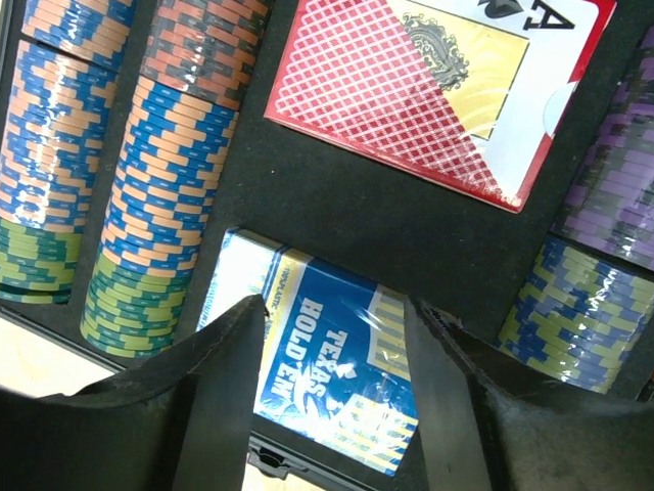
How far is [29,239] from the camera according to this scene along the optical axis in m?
0.176

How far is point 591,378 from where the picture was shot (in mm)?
135

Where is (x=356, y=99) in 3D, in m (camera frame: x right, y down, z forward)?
(0.009, -0.047, 0.144)

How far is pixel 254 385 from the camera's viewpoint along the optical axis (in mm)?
133

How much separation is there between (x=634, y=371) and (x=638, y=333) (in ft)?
0.069

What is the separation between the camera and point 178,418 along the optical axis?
7.0 cm

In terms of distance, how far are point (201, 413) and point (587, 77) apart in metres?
0.144

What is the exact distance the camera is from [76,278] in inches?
7.55

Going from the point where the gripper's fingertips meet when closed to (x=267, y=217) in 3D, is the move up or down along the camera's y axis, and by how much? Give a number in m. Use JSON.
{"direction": "up", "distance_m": 0.039}

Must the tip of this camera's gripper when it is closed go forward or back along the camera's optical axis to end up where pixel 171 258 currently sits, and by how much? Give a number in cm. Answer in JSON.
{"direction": "forward", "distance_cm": 2.0}

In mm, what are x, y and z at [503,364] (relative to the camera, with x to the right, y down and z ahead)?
(35, 24, 87)

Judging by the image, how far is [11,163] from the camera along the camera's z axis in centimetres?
17.0

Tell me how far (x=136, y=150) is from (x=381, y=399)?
12.3 cm

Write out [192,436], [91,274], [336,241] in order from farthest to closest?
[91,274] → [336,241] → [192,436]

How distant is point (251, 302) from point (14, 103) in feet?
0.393

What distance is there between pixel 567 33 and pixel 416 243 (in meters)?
0.078

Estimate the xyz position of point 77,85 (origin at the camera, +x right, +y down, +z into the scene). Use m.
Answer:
(-0.091, -0.058, 0.164)

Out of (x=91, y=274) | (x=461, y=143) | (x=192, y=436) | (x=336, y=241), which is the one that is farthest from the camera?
(x=91, y=274)

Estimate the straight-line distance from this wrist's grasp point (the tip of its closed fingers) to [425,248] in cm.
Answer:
4.4

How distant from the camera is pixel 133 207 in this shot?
15.9cm

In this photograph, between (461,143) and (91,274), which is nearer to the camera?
(461,143)

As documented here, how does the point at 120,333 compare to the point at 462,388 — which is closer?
the point at 462,388

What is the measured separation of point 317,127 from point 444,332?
0.261ft

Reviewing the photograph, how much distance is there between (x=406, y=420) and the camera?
15.8 cm

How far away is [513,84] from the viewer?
133 millimetres

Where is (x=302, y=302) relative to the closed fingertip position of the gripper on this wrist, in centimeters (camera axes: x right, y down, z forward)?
(-1.0, -0.8, 1.1)
